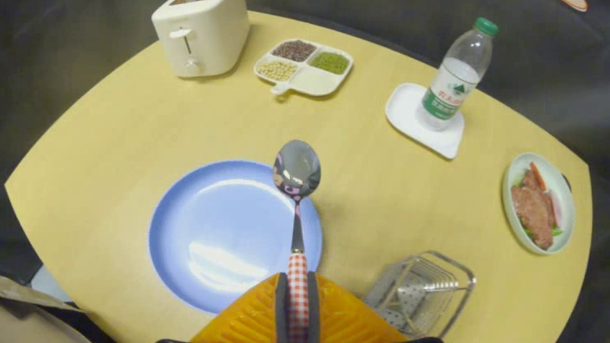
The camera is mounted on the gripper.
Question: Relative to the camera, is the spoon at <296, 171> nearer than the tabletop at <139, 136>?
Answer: Yep.

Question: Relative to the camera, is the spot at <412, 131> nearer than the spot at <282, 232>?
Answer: Nope.

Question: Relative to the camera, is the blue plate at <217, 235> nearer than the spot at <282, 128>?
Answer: Yep.

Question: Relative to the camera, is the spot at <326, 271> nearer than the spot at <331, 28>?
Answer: Yep.

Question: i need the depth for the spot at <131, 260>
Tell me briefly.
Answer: 28.9 centimeters from the camera.

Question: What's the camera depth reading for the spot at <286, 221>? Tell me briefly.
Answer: Roughly 32.2 centimeters.

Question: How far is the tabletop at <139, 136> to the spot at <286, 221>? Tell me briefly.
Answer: Estimated: 29.8 centimeters.

